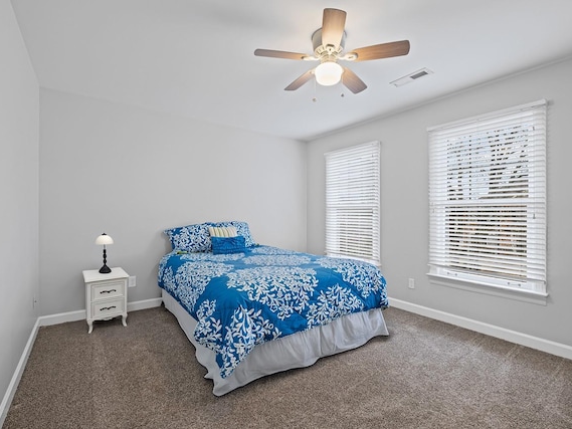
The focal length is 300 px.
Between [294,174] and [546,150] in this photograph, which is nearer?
[546,150]

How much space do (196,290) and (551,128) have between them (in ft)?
11.3

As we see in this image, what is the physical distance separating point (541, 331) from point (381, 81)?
9.14ft

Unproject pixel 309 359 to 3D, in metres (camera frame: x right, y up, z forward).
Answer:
(0.18, -1.17, 2.44)

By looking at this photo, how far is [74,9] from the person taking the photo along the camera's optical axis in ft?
6.58

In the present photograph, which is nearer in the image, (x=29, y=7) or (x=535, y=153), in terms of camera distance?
(x=29, y=7)

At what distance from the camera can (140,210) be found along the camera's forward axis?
12.5 ft

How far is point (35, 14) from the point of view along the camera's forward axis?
6.77 feet

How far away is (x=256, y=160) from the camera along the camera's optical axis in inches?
192

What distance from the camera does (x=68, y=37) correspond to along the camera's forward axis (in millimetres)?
2328

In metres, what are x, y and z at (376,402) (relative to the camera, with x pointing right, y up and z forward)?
(0.59, -1.23, 1.98)

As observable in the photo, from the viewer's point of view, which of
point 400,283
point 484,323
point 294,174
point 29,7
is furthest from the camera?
point 294,174

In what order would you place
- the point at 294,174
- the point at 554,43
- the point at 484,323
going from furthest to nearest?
the point at 294,174
the point at 484,323
the point at 554,43

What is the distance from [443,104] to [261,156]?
2.67 meters

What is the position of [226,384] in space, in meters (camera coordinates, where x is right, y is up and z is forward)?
(-0.40, -1.15, 2.04)

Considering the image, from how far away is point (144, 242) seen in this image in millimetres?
3830

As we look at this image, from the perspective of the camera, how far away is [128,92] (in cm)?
336

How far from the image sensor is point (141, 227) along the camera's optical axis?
382 centimetres

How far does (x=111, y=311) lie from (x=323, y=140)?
12.9 ft

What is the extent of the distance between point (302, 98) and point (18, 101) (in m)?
2.60

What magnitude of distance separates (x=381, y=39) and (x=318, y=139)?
292 cm

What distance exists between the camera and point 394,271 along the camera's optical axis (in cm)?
401
